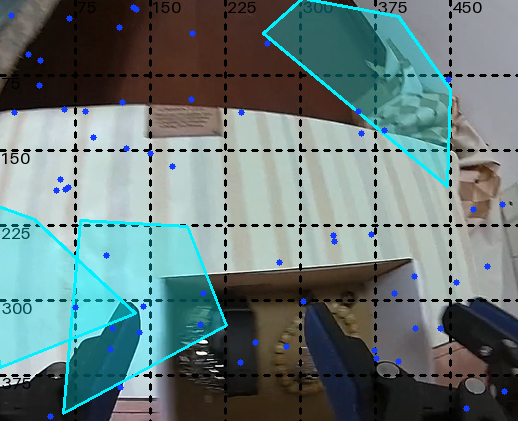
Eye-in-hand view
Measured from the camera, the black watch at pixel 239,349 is 179 millimetres away.
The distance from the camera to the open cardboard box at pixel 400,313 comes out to 220 millimetres.
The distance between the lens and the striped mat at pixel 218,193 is 279 millimetres.
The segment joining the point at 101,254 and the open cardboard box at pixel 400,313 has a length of 241 millimetres.
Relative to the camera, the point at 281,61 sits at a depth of 1054 millimetres.
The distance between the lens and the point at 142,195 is 263 millimetres.
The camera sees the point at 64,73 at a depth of 849 millimetres.
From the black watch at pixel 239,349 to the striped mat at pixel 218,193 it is 142 millimetres.
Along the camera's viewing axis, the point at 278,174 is 300 millimetres out.
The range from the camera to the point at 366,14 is 1212 millimetres.
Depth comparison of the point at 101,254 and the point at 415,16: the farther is the point at 415,16.
